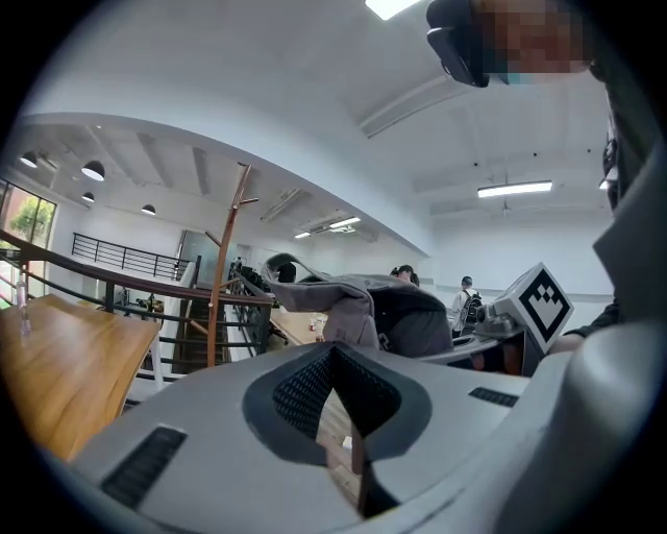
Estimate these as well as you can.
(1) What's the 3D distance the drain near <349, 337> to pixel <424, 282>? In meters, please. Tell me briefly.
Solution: I can't tell, because I don't see any drain.
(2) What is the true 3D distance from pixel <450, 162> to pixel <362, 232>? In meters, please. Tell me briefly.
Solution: Approximately 2.86 m.
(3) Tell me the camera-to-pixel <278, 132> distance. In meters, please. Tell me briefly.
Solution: That's 1.18 m.
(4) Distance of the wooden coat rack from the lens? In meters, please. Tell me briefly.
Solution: Roughly 0.57 m from the viewpoint.
